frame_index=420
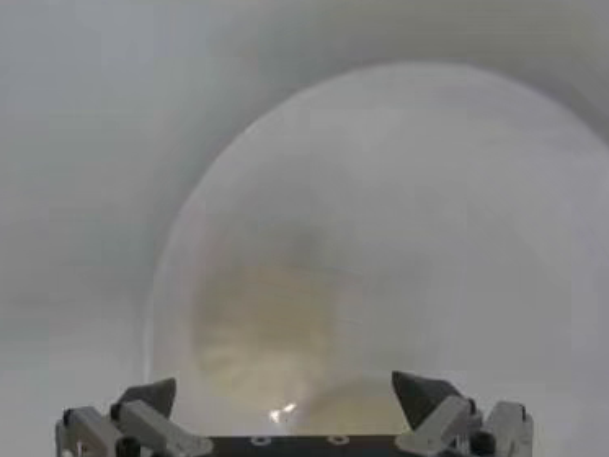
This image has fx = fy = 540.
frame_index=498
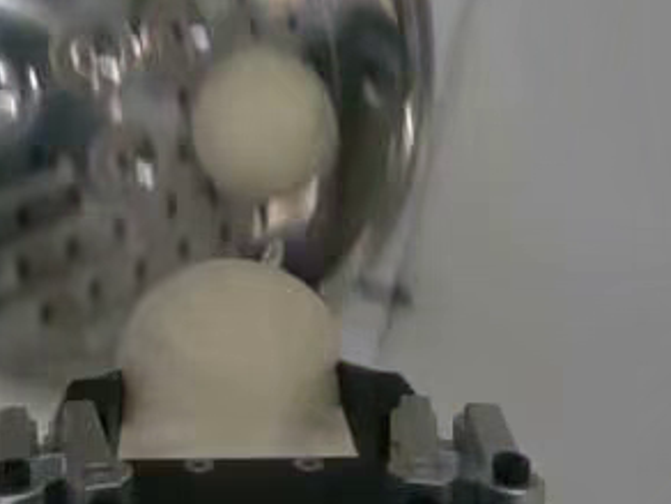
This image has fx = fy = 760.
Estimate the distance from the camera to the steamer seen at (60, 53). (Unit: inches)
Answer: 13.2 inches.
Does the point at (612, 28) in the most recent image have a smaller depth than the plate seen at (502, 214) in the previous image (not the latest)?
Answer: No.
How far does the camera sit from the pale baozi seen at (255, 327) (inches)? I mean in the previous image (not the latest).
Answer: 11.8 inches.
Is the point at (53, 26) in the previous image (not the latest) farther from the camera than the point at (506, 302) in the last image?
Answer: No.
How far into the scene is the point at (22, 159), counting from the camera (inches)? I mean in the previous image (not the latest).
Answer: 11.3 inches.
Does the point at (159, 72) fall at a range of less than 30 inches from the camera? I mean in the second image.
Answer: Yes.
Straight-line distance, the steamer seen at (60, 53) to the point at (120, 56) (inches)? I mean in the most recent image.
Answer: 1.1 inches.
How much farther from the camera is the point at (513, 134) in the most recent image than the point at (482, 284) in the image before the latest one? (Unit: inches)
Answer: 10.6 inches.
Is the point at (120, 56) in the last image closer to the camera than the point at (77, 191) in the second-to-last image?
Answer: No.
